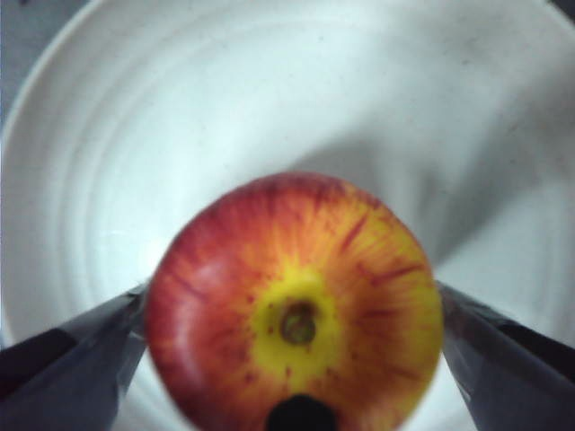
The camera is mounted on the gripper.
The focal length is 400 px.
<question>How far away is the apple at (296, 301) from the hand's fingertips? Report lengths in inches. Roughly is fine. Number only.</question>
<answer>2</answer>
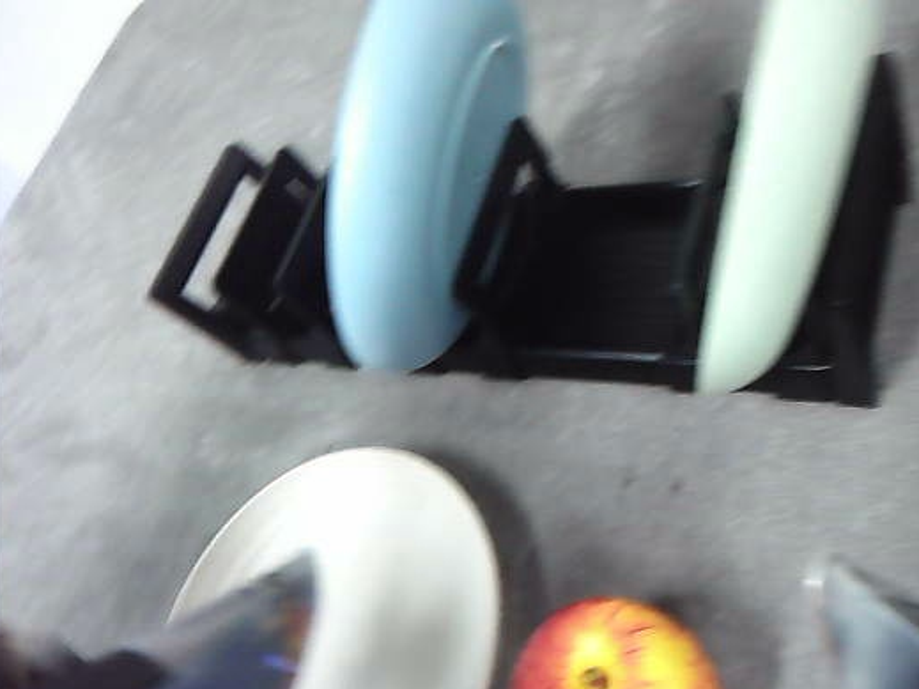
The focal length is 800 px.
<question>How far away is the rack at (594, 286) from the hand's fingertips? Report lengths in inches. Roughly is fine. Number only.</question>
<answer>12</answer>
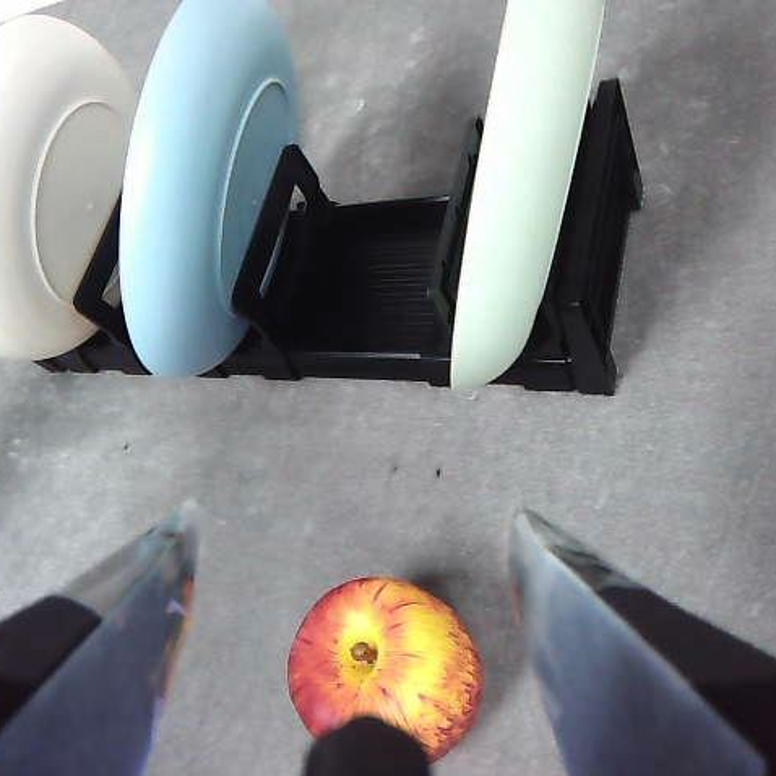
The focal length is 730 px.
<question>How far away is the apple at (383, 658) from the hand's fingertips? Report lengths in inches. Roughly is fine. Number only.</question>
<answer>6</answer>
